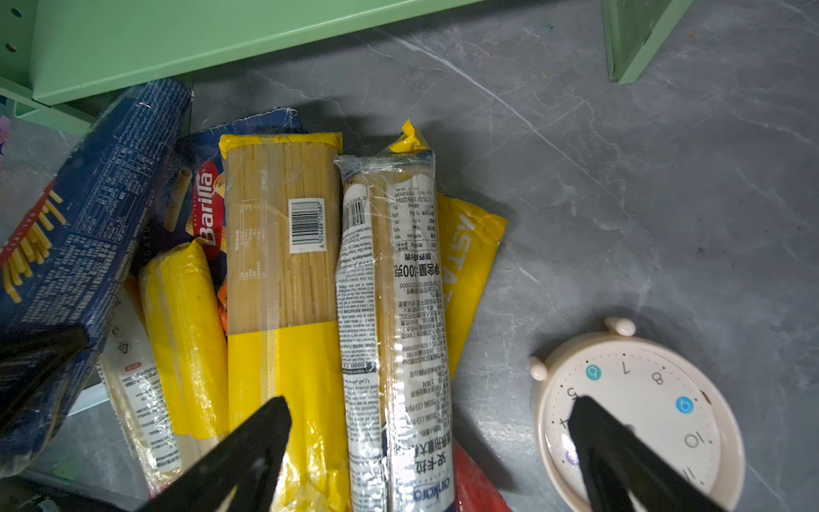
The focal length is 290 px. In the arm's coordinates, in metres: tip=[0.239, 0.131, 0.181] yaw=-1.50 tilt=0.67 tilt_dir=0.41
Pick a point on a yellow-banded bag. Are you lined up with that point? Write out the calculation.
Yellow-banded bag: at (284, 354)
Going straight down, the gripper lands at: (473, 337)
Error right in the image ≈ -0.111 m
Error up in the image ≈ 0.001 m
Image right, in the arm's axes = (cos(yaw), sin(yaw)) = (cos(-1.50), sin(-1.50)) = (0.071, -0.997)
Image up, in the arm's axes = (-sin(yaw), cos(yaw)) = (0.997, 0.071)
Move = error right × image right + error up × image up = -0.111 × (0.071, -0.997) + 0.001 × (0.997, 0.071) = (-0.007, 0.111) m
New position = tip + move = (0.239, 0.131) + (-0.007, 0.111) = (0.232, 0.242) m
Distance to move = √((-0.007)² + 0.111²) = 0.111 m
Lined up (within 0.02 m)? 0.111 ≥ 0.02, so no
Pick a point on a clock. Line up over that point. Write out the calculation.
Clock: at (656, 399)
Going straight down, the gripper lands at: (473, 337)
Error right in the image ≈ 0.127 m
Error up in the image ≈ -0.033 m
Image right, in the arm's axes = (cos(yaw), sin(yaw)) = (cos(-1.50), sin(-1.50)) = (0.071, -0.997)
Image up, in the arm's axes = (-sin(yaw), cos(yaw)) = (0.997, 0.071)
Move = error right × image right + error up × image up = 0.127 × (0.071, -0.997) + (-0.033) × (0.997, 0.071) = (-0.024, -0.129) m
New position = tip + move = (0.239, 0.131) + (-0.024, -0.129) = (0.215, 0.002) m
Distance to move = √((-0.024)² + (-0.129)²) = 0.131 m
Lined up before the move (within 0.02 m)? 0.131 ≥ 0.02, so no
